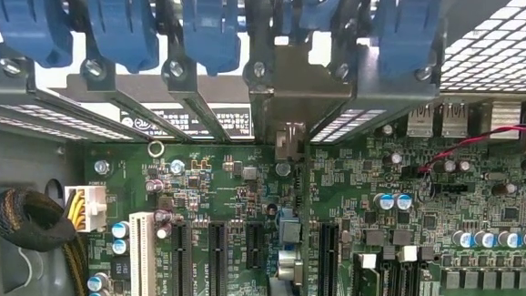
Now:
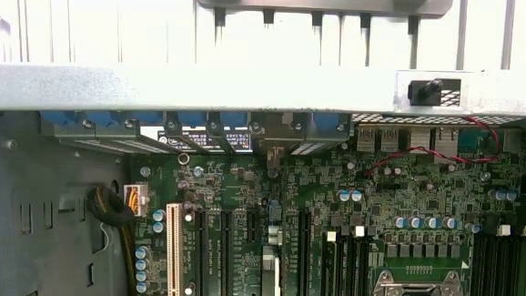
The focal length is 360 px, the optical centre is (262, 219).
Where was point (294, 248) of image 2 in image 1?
[313, 275]
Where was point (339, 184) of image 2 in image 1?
[378, 185]
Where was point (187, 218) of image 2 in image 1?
[160, 233]
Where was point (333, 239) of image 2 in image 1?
[372, 266]
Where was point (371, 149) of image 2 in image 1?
[428, 134]
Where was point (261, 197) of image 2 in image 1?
[267, 203]
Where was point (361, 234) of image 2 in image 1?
[413, 258]
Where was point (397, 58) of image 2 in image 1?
hidden
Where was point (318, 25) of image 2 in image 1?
out of view
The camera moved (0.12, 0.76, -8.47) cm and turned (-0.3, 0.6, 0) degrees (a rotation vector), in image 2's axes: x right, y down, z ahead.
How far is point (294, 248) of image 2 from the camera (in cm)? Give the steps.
Match in image 1: (313, 275)
Lens distortion: small
Corrected for the turn = (313, 275) rotated by (0.3, -0.6, 0) degrees = (309, 273)
Shift in y = 273 - 248 = 25 px
Pixels from centre = 273 - 219 = 54 px
Depth = (focal length * move down - pixels from centre * move ahead) / shift = (360 * 0.76 - 54 * (-8.47)) / 25 = (273.6 - (-457.38)) / 25 = 730.98 / 25 = 29.2 cm
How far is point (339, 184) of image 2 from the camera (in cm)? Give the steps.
Match in image 1: (378, 185)
Lens distortion: small
Corrected for the turn = (378, 185) rotated by (0.3, -0.6, 0) degrees = (374, 183)
Shift in x = 374 - 339 = 35 px
Pixels from centre = 374 - 262 = 112 px
Depth = (focal length * move right - pixels from centre * move ahead) / shift = (360 * 0.12 - 112 * (-8.47)) / 35 = (43.2 - (-948.64)) / 35 = 991.84 / 35 = 28.3 cm
